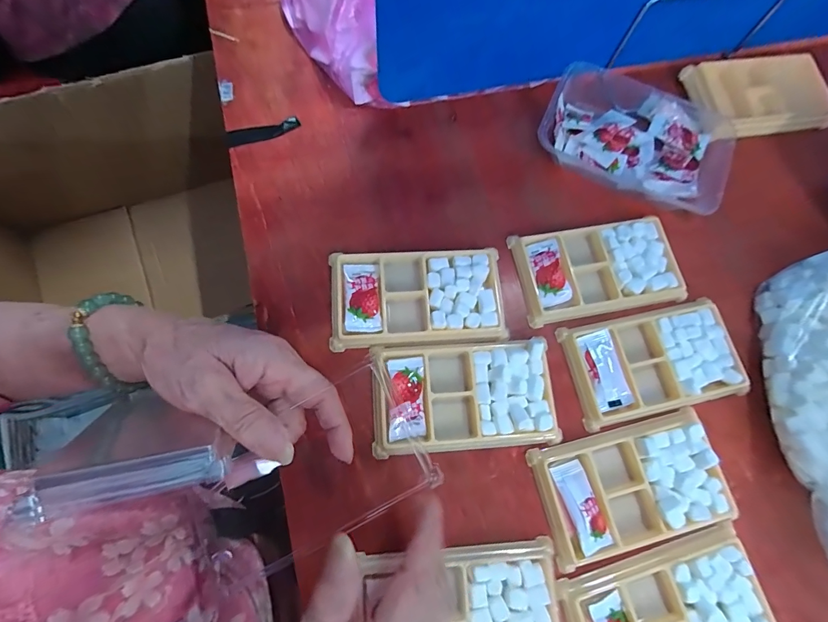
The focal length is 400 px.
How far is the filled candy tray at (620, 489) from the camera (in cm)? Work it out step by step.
Opposite edges: (544, 512), (716, 455)
Physical size ~ 13.0 cm
Size in pixels = sqrt((716 - 544)**2 + (512 - 455)**2) = 181 px
Distance = focal length * physical size / size in pixels = 400 * 13.0 / 181 = 28.7 cm
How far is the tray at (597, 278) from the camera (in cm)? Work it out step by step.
Opposite edges: (521, 285), (675, 255)
Physical size ~ 13.1 cm
Size in pixels = sqrt((675 - 521)**2 + (285 - 255)**2) = 157 px
Distance = focal length * physical size / size in pixels = 400 * 13.1 / 157 = 33.4 cm
